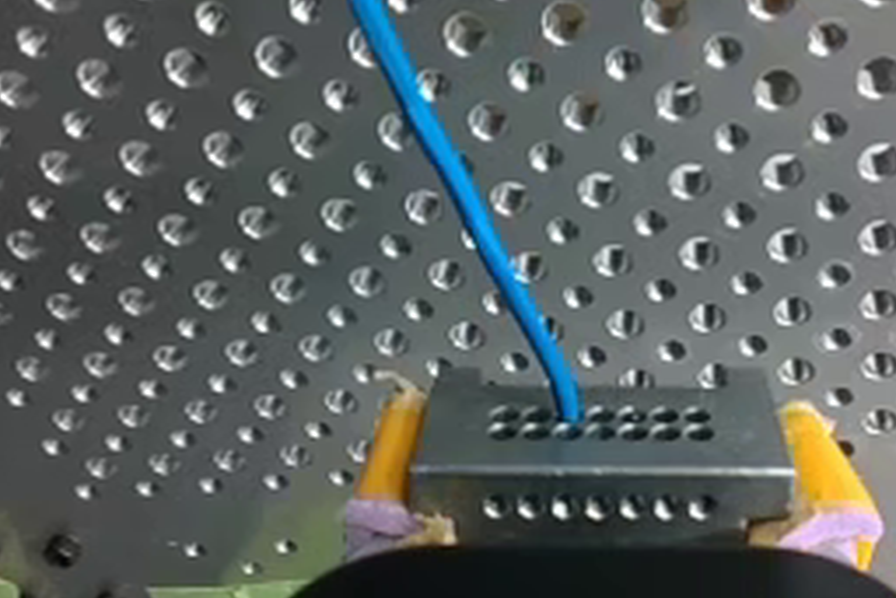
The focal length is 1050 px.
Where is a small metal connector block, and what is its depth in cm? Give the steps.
Pixel: (670, 470)
Endpoints: (418, 458), (789, 458)
Span in pixels = 789 - 418 = 371 px
Physical span ~ 3.9 cm
Depth = focal length * physical span / span in pixels = 1050 * 3.9 / 371 = 11.0 cm
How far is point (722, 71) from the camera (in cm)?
21.1
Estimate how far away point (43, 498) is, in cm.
31.9
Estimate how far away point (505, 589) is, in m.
0.080
